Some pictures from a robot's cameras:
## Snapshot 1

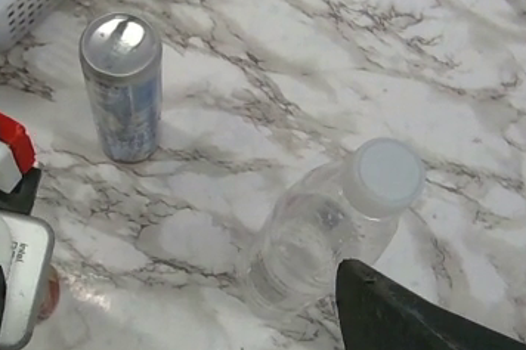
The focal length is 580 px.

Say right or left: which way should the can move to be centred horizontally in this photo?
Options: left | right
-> right
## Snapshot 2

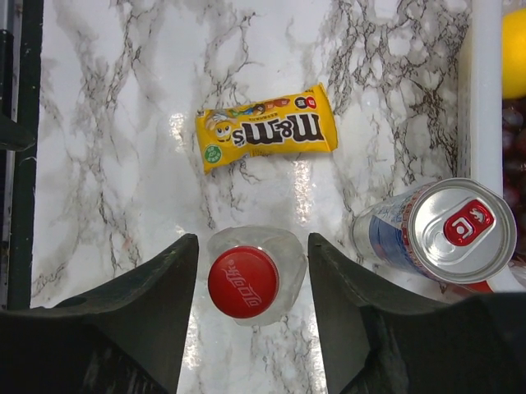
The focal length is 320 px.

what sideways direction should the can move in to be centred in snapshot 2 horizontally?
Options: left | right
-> left
